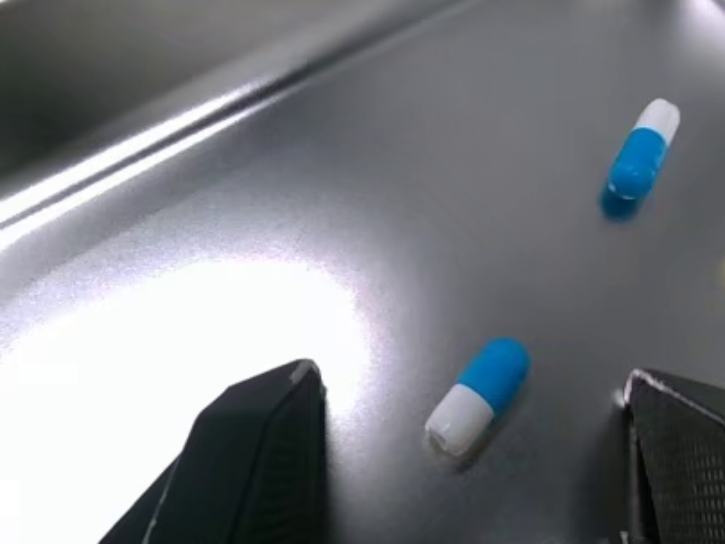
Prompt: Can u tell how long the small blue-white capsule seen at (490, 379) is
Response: around 2.0cm

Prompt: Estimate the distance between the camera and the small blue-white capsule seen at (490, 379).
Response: around 10.5cm

